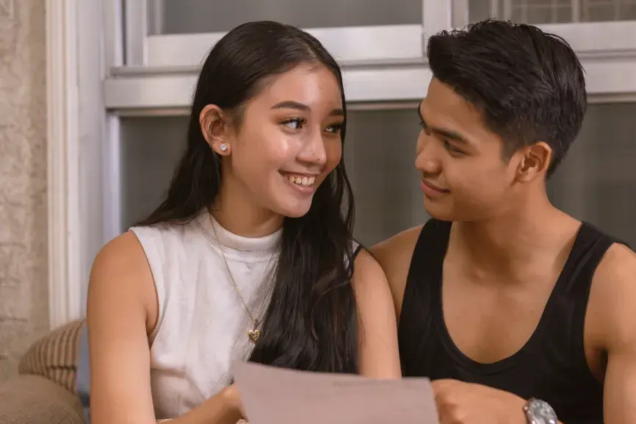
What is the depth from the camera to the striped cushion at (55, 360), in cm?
244.3
